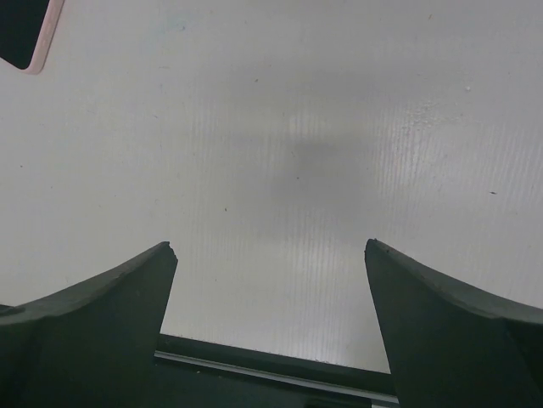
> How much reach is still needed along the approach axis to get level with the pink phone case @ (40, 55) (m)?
0.224 m
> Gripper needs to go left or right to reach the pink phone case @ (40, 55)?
Left
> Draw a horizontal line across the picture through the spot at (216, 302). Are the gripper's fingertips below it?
No
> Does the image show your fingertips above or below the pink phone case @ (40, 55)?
Below
